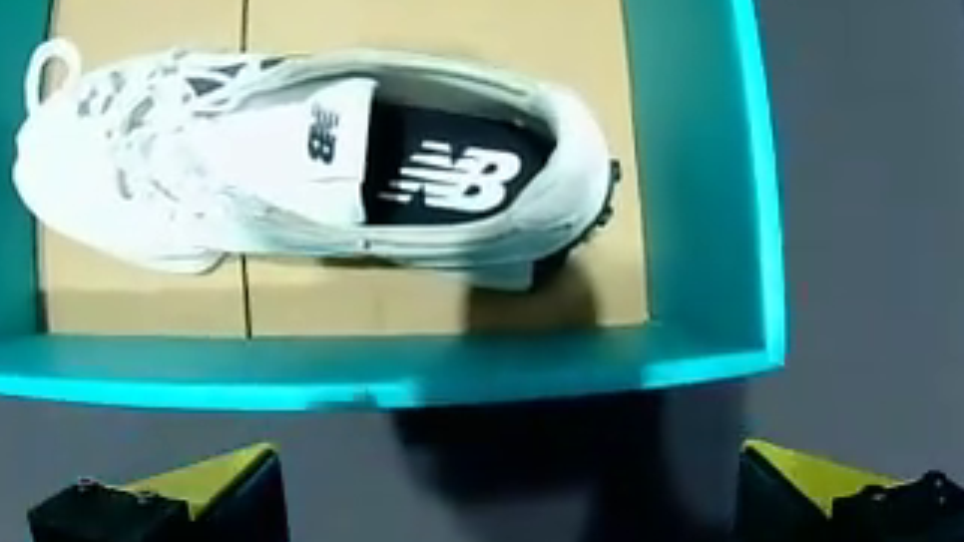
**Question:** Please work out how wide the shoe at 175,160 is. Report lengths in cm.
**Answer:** Maybe 7.3 centimeters.

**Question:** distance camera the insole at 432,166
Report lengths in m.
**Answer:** Maybe 0.279 meters.

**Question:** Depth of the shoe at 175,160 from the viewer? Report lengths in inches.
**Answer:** Around 9.1 inches.

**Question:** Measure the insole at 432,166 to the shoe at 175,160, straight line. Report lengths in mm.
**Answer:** Just about 112 millimeters.

